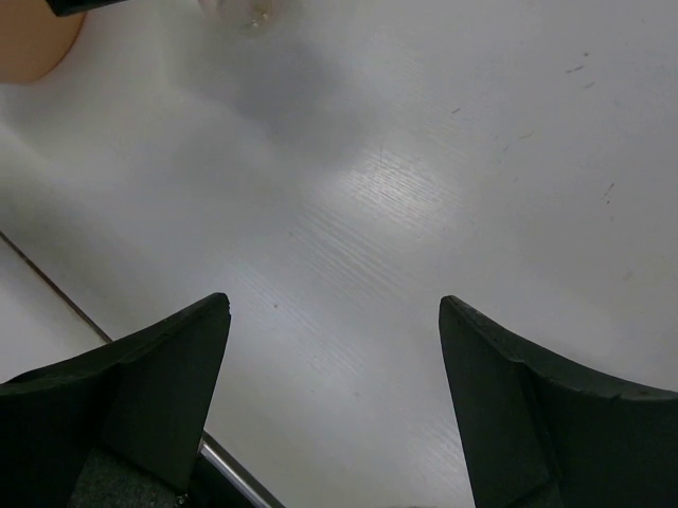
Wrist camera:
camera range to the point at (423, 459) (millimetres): 302
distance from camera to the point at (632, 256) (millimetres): 260
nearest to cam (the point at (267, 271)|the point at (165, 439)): point at (165, 439)
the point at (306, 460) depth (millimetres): 335
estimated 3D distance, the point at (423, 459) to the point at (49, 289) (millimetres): 422
